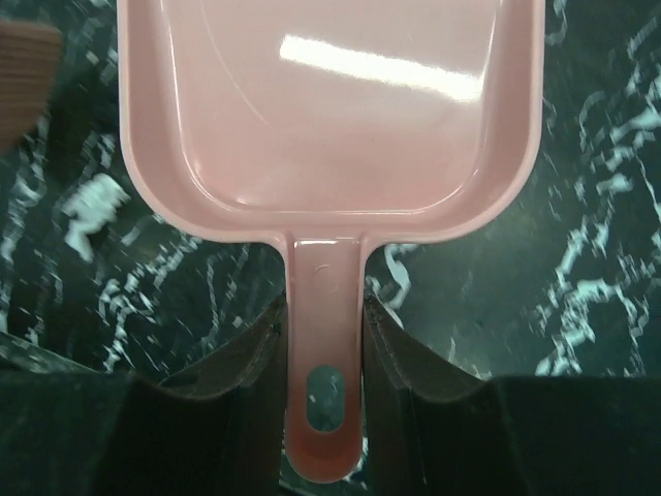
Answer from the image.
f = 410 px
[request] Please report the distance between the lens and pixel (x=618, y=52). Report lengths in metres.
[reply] ~0.282 m.
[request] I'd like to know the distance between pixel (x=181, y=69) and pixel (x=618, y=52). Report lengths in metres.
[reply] ~0.295 m.
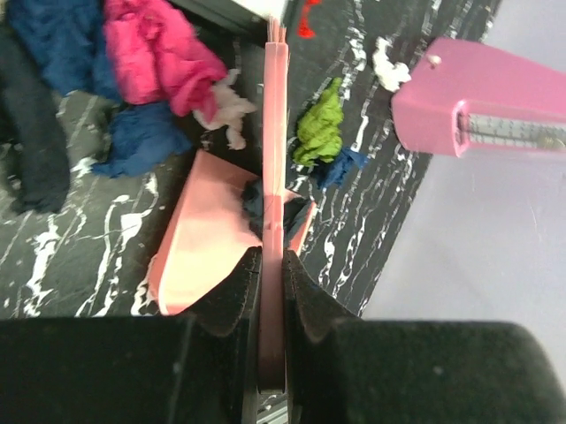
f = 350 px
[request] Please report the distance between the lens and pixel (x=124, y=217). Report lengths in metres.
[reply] ~0.219 m.
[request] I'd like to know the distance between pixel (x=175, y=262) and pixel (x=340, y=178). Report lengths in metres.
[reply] ~0.170 m.
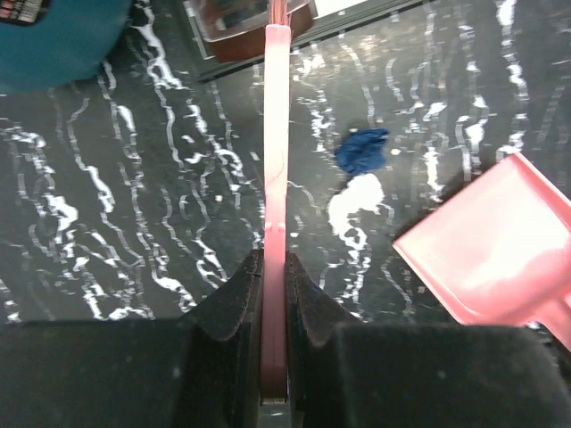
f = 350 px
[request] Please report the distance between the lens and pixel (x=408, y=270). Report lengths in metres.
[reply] ~0.398 m.
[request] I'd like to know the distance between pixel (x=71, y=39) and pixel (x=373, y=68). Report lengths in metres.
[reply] ~0.251 m.
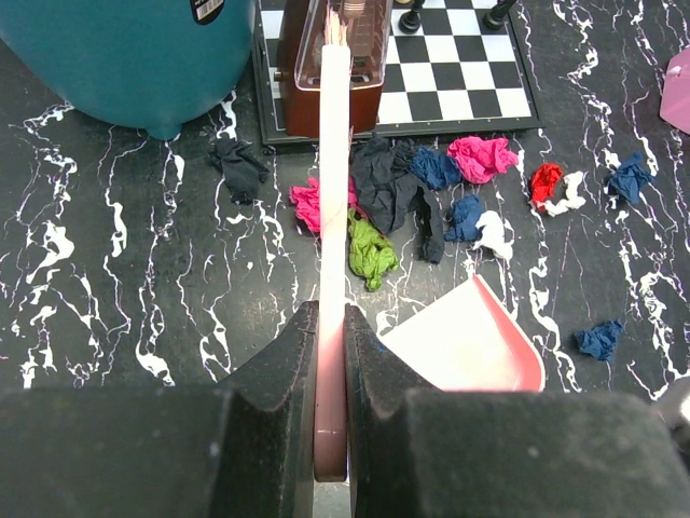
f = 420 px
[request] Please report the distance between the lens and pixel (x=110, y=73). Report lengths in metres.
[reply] ~0.308 m.
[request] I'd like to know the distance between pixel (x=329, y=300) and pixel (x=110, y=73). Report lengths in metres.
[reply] ~0.284 m.
